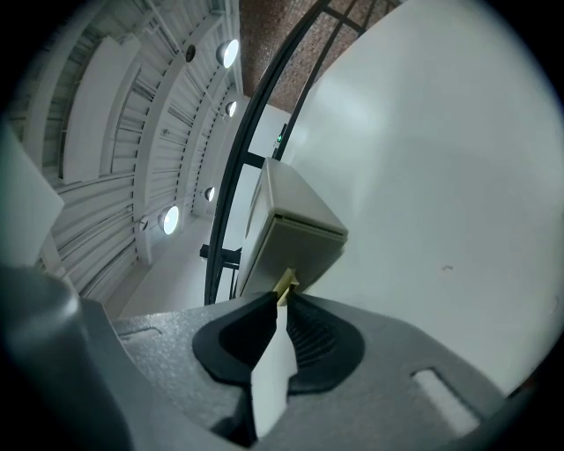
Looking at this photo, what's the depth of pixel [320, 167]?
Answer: As far as I can tell, pixel [320, 167] is 17.6 cm from the camera.
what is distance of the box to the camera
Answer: The distance from the camera to the box comes out to 8.1 cm.
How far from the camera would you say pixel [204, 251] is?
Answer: From the viewpoint of this photo, pixel [204, 251] is 173.7 cm away.
